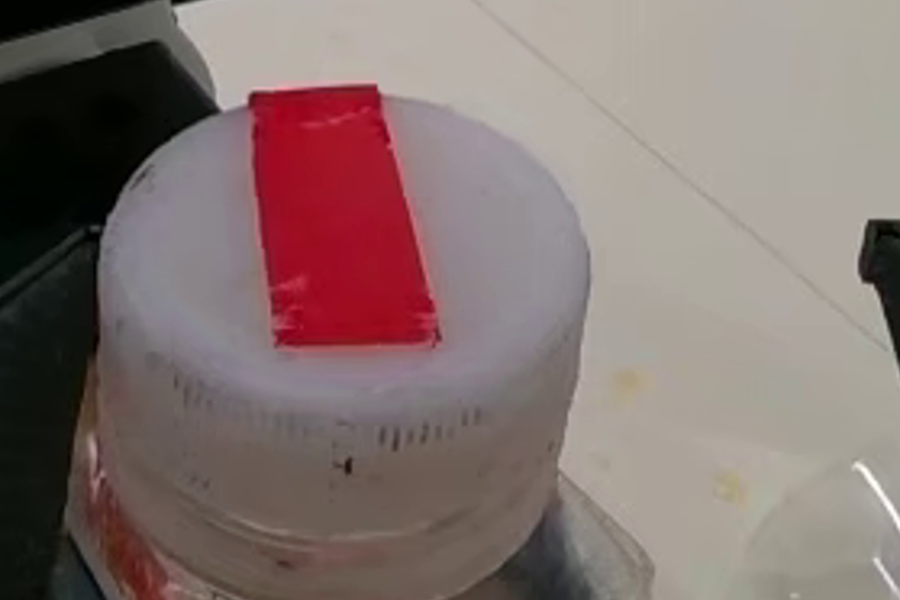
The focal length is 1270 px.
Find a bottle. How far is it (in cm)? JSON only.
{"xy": [346, 550], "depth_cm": 9.8}
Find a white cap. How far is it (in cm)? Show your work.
Position in the image: (337, 485)
Edges: (101, 359), (579, 359)
Span in the image = 579 - 101 = 478 px
Actual span ≈ 3.8 cm
Depth = focal length × actual span / span in the image = 1270 × 3.8 / 478 = 10.1 cm
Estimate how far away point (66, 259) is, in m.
0.09
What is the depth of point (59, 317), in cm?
9.0
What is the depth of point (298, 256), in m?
0.10
